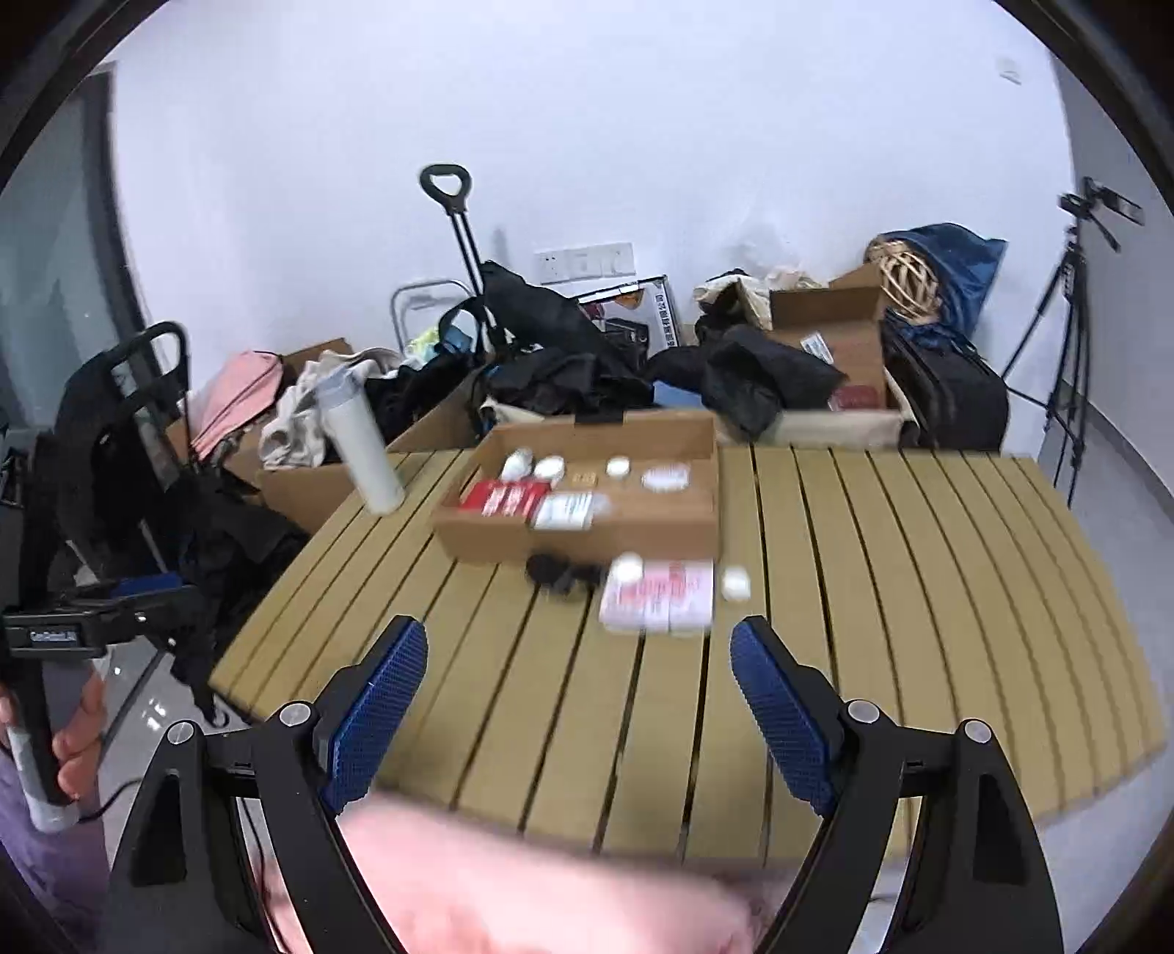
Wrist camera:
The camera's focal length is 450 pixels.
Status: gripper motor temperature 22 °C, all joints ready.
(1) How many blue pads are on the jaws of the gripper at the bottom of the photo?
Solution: Two blue pads
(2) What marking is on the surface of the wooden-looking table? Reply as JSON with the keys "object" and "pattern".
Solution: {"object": "table", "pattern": "dark parallel lines between slats"}
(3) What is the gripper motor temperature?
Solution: 22 °C
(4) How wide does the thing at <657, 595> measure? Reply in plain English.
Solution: Approximately 10.5 centimetres.
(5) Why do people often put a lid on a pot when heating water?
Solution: A lid keeps heat in, so the water boils sooner.
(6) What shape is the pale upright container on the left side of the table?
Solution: A tall cylinder
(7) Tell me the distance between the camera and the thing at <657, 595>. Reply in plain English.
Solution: Looks like 41.1 centimetres.
